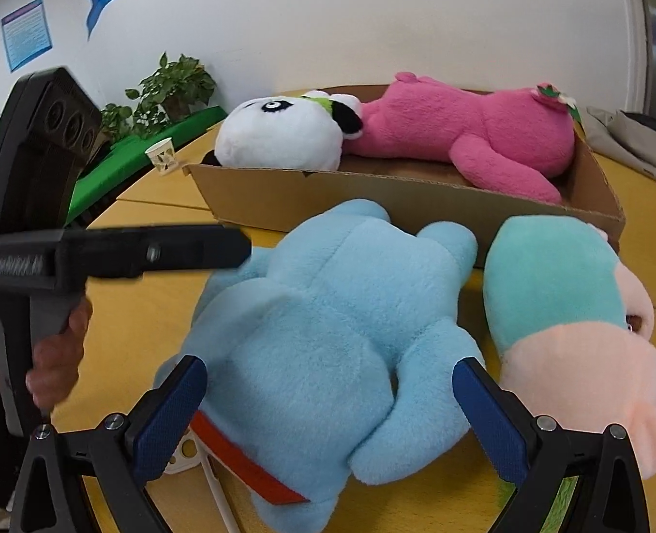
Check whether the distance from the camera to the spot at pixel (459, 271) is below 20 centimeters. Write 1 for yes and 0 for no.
1
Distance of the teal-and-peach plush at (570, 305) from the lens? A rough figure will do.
10 centimeters
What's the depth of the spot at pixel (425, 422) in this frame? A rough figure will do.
10 centimeters
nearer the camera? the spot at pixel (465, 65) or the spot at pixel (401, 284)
the spot at pixel (401, 284)
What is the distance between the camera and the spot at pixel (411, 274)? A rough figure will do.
14 centimeters
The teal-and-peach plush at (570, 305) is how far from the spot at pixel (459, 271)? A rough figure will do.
7 centimeters
